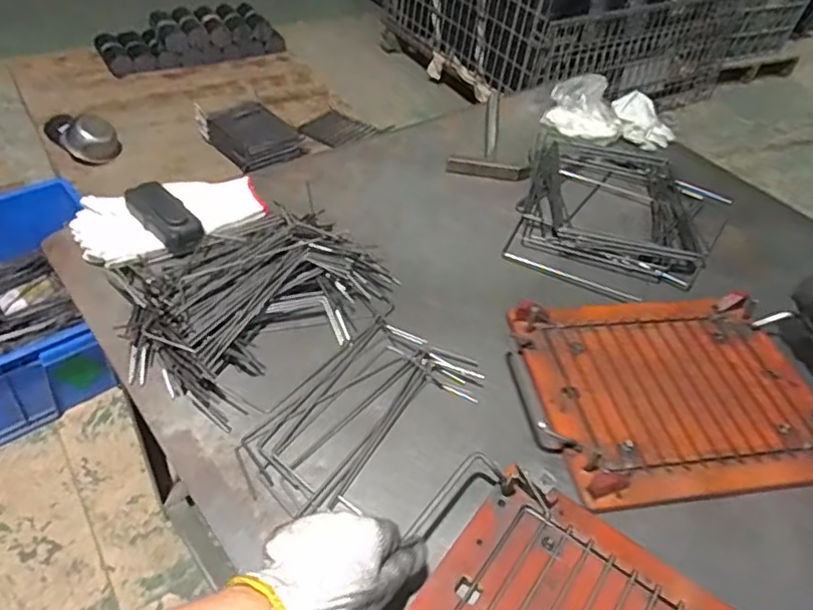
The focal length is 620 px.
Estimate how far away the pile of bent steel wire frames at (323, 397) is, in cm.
61.3
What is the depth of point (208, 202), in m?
0.74
